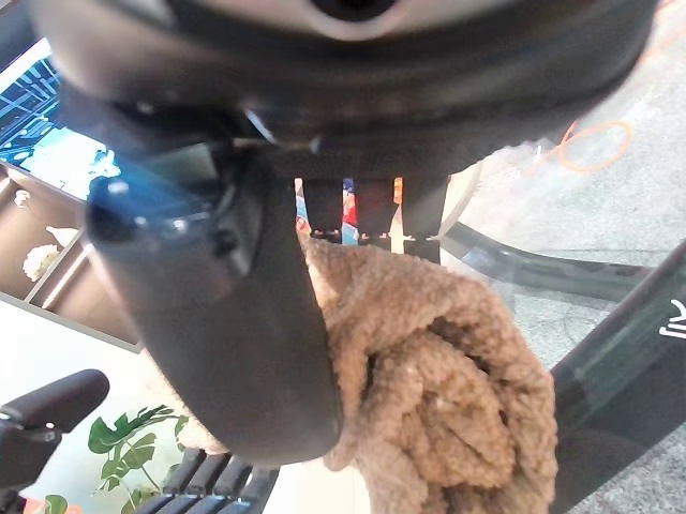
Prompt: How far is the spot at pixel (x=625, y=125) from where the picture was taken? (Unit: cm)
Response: Around 67.9 cm.

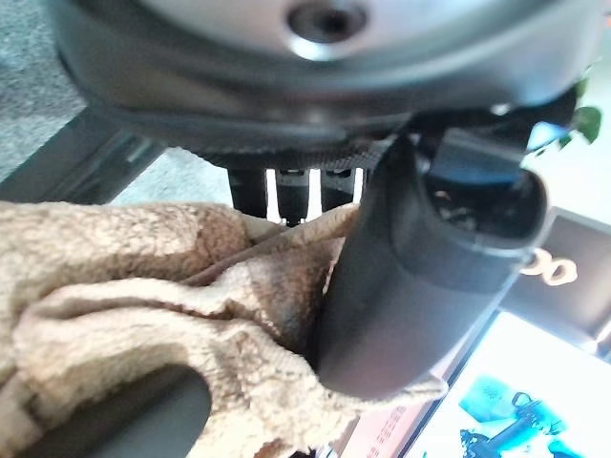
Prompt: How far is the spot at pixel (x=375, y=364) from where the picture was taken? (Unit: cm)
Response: Around 7.8 cm.

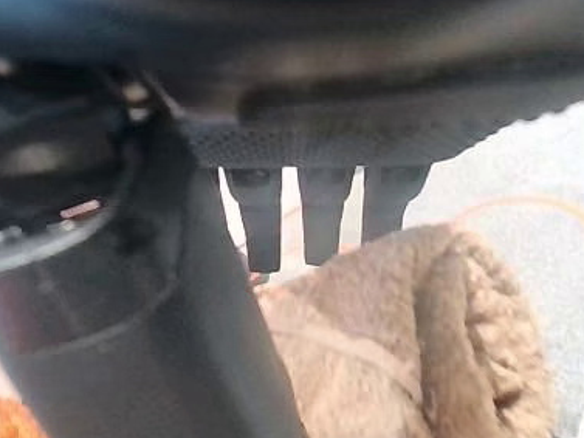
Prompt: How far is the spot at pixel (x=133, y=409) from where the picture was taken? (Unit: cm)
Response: Around 5.9 cm.

